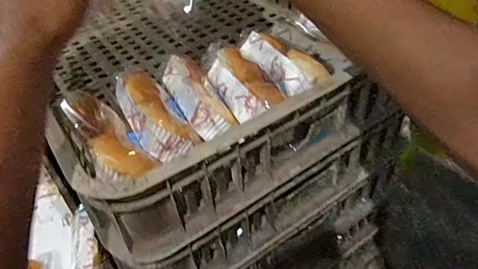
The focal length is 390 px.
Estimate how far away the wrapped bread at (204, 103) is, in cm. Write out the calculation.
Edges: (168, 57), (221, 134)
Physical size ≈ 9.8 cm
Size in the image = √((221 − 168)² + (134 − 57)²) = 93 px
Distance from the camera = focal length × physical size ÷ size in the image = 390 × 9.8 ÷ 93 = 41.1 cm
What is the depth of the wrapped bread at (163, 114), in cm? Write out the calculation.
Edges: (120, 72), (180, 155)
Physical size ≈ 10.3 cm
Size in the image = √((180 − 120)² + (155 − 72)²) = 102 px
Distance from the camera = focal length × physical size ÷ size in the image = 390 × 10.3 ÷ 102 = 39.4 cm
